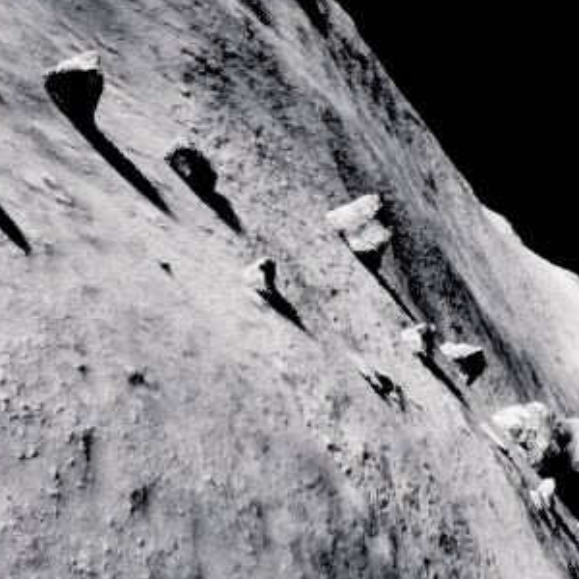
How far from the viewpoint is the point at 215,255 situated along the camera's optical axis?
23371 mm

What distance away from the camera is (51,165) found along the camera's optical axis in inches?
586

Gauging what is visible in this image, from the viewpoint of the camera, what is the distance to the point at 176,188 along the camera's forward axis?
2627cm

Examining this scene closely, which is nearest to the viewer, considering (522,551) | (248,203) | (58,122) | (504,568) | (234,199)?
(58,122)

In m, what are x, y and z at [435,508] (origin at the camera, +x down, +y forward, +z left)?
(7.25, 22.53, -4.79)

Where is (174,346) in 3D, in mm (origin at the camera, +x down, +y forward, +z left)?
(1109, 12735, 2416)

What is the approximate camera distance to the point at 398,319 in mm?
49367

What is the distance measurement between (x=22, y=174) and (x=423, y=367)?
116 ft

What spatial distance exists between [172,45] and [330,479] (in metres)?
41.4

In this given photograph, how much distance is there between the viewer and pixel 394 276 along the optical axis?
70828mm

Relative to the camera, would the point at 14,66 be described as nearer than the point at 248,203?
Yes

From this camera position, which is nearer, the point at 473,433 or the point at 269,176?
the point at 473,433

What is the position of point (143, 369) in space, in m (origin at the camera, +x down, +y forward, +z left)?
(1.35, 10.82, 2.60)

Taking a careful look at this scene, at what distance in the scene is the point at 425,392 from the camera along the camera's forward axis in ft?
123

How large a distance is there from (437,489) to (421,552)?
6473 millimetres

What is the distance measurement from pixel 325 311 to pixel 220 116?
2237 centimetres

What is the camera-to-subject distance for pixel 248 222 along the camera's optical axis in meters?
32.5

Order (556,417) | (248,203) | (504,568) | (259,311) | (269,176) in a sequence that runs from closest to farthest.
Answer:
(259,311)
(504,568)
(248,203)
(269,176)
(556,417)

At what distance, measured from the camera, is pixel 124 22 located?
4096 cm

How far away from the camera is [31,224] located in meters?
10.9

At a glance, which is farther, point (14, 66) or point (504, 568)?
point (504, 568)

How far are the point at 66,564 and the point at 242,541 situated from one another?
3898 mm

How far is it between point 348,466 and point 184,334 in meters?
6.63
